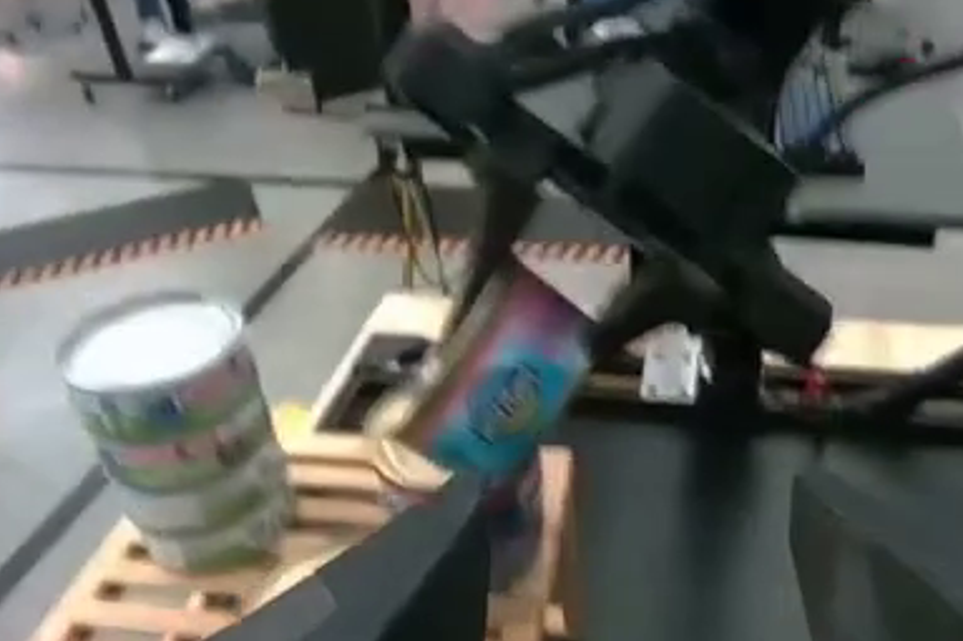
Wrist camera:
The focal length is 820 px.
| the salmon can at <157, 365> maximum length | 14.9 cm |
